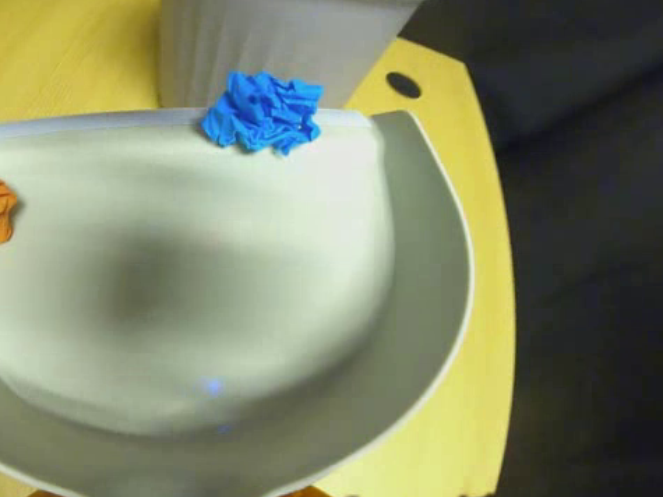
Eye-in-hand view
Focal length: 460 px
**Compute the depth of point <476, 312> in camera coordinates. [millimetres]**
462 millimetres

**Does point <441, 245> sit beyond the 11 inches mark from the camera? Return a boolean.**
False

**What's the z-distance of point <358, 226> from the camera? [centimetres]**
18.3 centimetres

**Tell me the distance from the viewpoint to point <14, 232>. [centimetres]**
14.3 centimetres

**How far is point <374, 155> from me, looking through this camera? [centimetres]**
19.2 centimetres

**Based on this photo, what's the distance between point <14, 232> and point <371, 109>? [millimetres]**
468 millimetres

